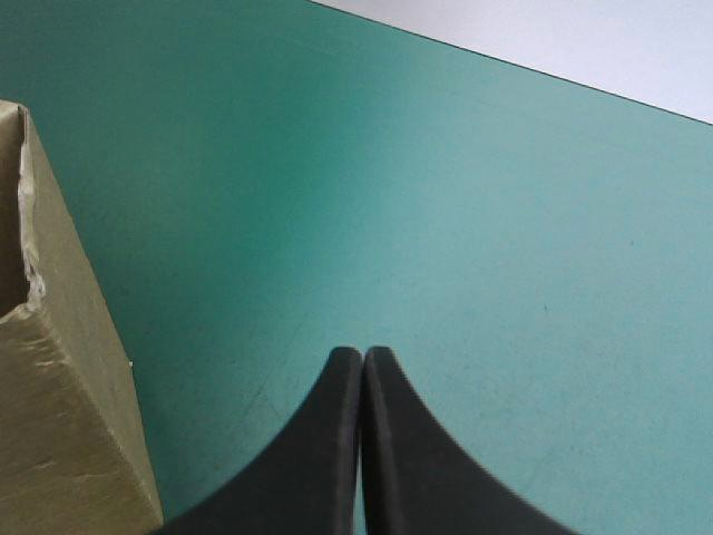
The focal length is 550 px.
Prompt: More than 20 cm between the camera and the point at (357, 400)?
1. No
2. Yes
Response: 1

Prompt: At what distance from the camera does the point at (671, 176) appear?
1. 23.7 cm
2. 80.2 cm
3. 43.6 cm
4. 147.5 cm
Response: 3

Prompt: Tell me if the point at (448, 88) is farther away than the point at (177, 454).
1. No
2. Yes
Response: 2

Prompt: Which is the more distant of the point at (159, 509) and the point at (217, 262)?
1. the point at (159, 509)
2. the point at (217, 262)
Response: 2

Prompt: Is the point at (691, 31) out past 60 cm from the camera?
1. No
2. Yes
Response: 1

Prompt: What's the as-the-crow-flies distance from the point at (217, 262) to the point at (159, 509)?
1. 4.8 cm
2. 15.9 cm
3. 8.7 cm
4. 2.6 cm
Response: 2

